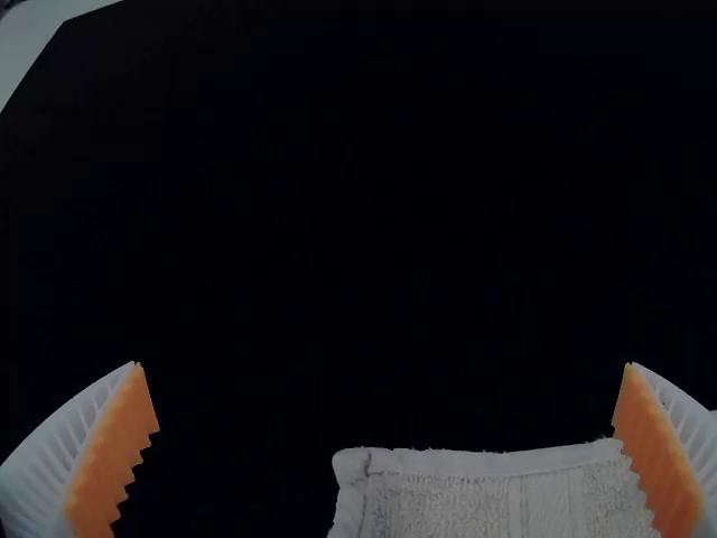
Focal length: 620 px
Calculate the distance from point 492,491 to point 440,461. Give it in millimeters.
Answer: approximately 21 mm
From this vantage point, how far off is point 145,64, in millimeters?
Answer: approximately 399 mm
Point 492,491 — depth, in millimeters?
Answer: approximately 191 mm
What's the distance to point 343,493 from the camera position, in millimeters?
Answer: approximately 195 mm
point 440,461 or point 659,454 nearer to camera
Answer: point 659,454
Range to point 82,437, in millimeters?
Answer: approximately 96 mm
How far from point 343,493 is point 145,64, in millimeters?
Answer: approximately 351 mm
Depth to point 525,471, please. Give it in millimeters.
Answer: approximately 195 mm
